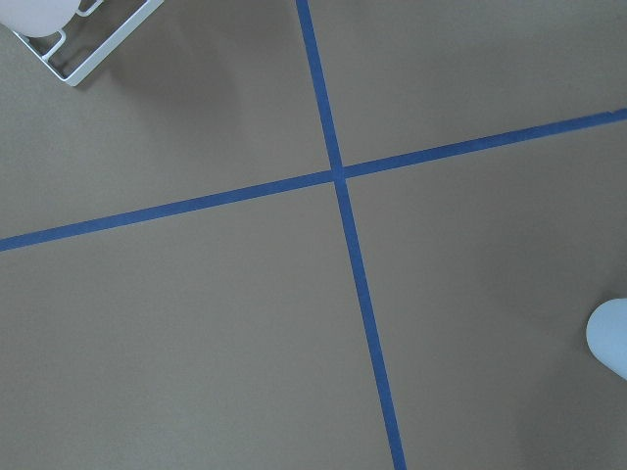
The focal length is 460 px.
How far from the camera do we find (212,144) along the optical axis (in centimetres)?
38.2

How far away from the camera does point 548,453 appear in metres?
0.376

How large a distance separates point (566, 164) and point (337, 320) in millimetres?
231

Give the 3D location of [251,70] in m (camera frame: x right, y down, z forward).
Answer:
(-0.052, -0.141, 0.382)

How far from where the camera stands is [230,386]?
14.96 inches

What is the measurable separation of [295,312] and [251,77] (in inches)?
7.88

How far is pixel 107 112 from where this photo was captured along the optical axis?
0.383 metres

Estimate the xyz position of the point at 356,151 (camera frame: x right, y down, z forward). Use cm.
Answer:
(3.5, -7.2, 38.0)

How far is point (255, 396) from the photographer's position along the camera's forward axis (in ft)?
1.245

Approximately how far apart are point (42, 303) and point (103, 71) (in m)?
0.201

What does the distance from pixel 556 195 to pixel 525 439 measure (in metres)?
0.204

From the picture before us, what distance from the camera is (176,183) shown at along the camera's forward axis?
0.382 metres

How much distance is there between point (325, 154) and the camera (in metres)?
0.381

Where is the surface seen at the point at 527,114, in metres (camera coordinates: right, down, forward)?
(0.178, -0.103, 0.379)

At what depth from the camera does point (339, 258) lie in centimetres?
38.0

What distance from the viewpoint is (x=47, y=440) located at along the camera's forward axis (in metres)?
0.382

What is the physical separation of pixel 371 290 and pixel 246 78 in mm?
206

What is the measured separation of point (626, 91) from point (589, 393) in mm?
253
